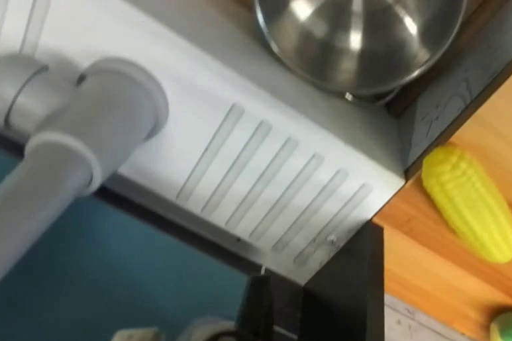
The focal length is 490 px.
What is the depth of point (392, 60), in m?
0.303
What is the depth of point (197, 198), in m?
0.317
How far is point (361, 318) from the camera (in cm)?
26.5
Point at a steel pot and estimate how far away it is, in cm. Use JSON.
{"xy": [365, 42], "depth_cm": 30.4}
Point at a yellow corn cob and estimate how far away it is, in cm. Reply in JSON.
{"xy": [470, 203], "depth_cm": 26.8}
